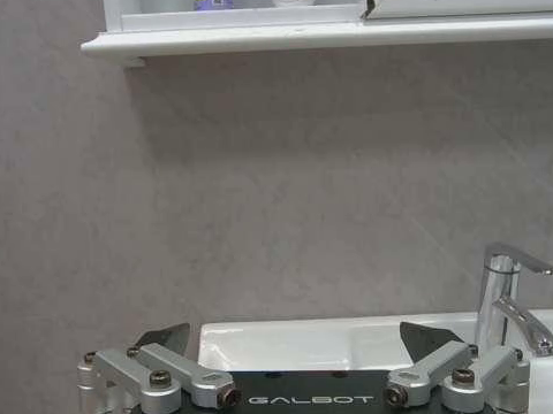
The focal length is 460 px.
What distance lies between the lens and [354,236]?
0.625 meters

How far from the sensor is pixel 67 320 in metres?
0.655

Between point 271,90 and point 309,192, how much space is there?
0.142 m

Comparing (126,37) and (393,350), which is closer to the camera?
(126,37)

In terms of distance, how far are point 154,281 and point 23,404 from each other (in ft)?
0.992

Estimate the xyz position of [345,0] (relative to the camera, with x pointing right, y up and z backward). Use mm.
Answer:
(84, 254, -568)

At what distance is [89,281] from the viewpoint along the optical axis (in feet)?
2.109

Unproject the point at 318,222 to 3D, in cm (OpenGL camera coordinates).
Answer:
(5.7, -2.2, -62.2)

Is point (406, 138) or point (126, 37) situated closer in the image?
point (126, 37)

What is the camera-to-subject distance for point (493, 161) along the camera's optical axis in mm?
605

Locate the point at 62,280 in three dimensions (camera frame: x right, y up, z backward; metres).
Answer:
(-0.307, -0.105, -0.643)

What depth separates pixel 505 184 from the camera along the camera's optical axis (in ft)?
2.005

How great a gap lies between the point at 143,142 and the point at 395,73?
0.337 metres

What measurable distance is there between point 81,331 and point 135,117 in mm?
326

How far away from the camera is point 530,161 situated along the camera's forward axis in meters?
0.605

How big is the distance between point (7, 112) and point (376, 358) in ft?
1.960

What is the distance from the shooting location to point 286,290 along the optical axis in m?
0.643

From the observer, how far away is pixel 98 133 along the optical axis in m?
0.600

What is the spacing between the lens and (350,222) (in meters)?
0.622

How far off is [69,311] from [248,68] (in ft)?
1.407

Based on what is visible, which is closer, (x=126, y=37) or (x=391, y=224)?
(x=126, y=37)
